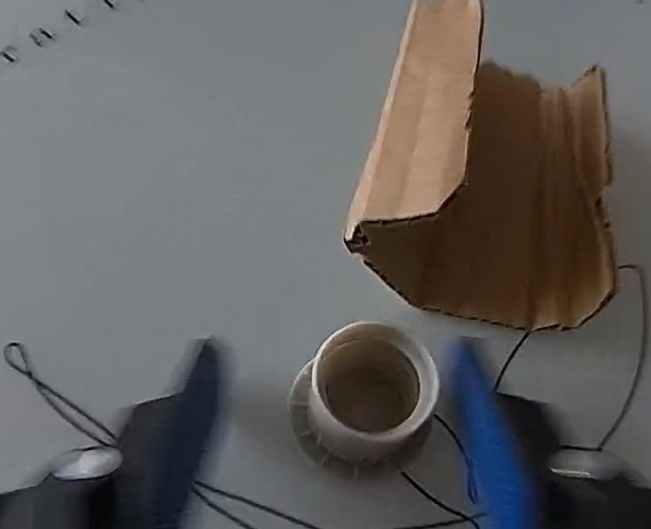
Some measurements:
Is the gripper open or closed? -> It is open.
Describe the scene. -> A round white plastic piece with a hollow centre sits on a plain grey surface, between two blurry gripper fingers. Behind it is a bent piece of brown cardboard, and thin dark cords run across the lower part of the view.
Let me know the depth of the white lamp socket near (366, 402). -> Looks like 13 cm.
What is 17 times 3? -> 17 times 3 is 51.
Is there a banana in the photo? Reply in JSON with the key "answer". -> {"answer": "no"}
